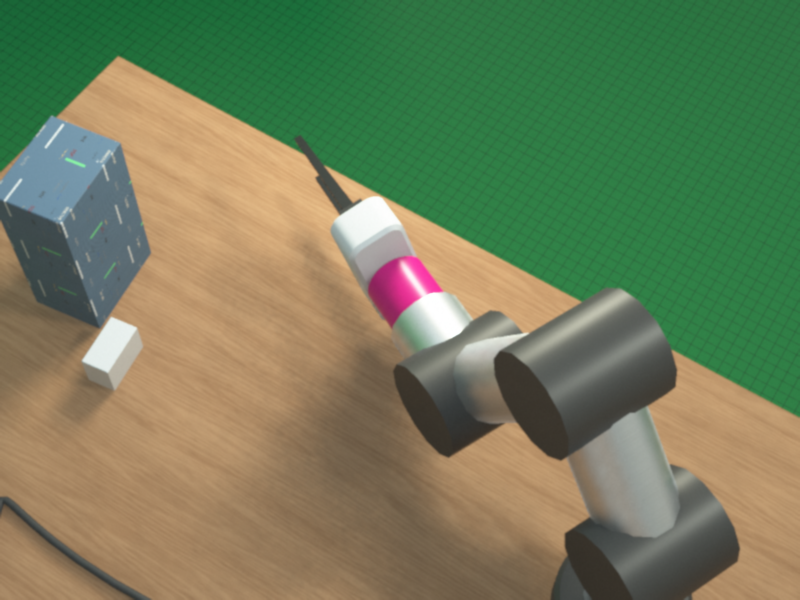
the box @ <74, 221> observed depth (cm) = 100.6
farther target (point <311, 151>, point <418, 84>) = point <418, 84>
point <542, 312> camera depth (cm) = 114.5
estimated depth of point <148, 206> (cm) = 119.9
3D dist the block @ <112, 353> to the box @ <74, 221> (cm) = 13.0
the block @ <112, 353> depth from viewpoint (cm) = 107.7
